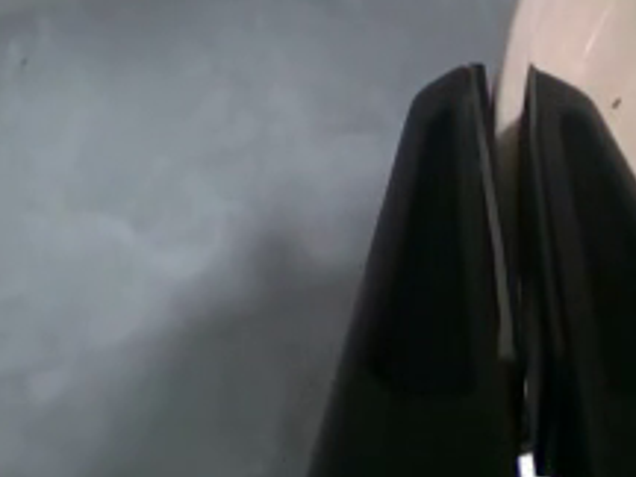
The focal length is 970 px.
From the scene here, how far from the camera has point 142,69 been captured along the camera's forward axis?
2.299 feet

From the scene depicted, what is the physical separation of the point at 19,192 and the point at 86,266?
0.230 ft

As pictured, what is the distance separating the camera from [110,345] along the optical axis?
27.60 inches

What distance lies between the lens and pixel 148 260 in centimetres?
70.1

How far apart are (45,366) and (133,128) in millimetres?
176

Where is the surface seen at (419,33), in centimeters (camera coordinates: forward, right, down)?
(70.0, 7.6, -15.2)

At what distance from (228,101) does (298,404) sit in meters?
0.223

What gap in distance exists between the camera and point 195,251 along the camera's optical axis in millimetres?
700

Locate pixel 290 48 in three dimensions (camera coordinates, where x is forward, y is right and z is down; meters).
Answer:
(0.701, -0.019, -0.139)

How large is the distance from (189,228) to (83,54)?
14.6cm

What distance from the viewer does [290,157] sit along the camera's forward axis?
70.0 cm

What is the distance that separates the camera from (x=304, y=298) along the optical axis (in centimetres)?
69.9

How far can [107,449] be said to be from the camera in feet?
2.302

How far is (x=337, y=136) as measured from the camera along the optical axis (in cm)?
70.0

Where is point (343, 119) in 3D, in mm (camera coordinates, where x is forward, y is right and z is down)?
(700, 20, -88)

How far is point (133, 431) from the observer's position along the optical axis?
0.701 meters
